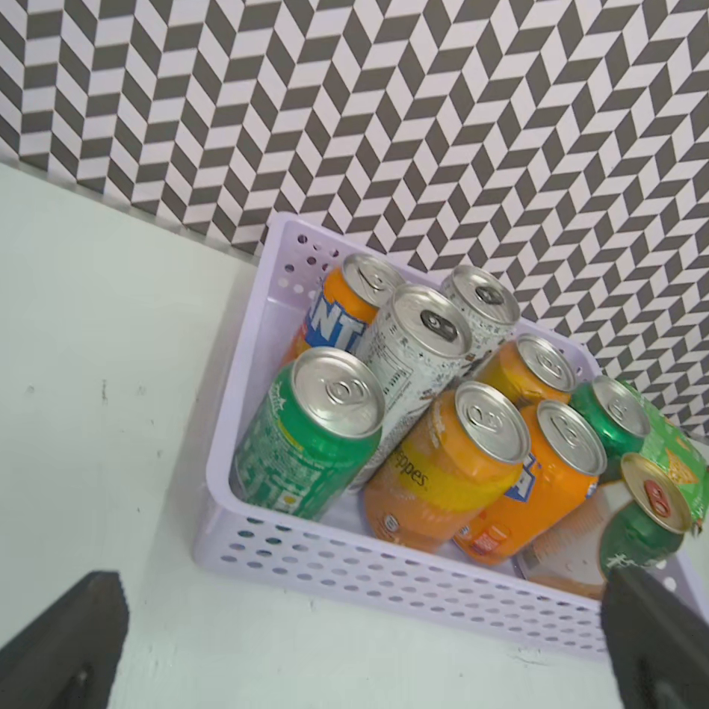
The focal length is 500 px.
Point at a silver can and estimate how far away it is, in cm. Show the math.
Pixel: (484, 299)
Endpoints: (472, 265), (492, 351)
Size in pixels = √((492 - 472)² + (351 - 265)²) = 88 px
Real size ≈ 6.2 cm
Depth = focal length · real size / size in pixels = 500 · 6.2 / 88 = 35.2 cm
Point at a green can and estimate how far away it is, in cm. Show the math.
Pixel: (314, 430)
Endpoints: (259, 407), (365, 462)
Size in pixels = √((365 - 259)² + (462 - 407)²) = 119 px
Real size ≈ 6.4 cm
Depth = focal length · real size / size in pixels = 500 · 6.4 / 119 = 26.9 cm
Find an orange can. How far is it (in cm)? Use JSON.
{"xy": [454, 465], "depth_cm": 30.1}
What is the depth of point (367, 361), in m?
0.314
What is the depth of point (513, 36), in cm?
39.8
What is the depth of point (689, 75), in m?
0.417
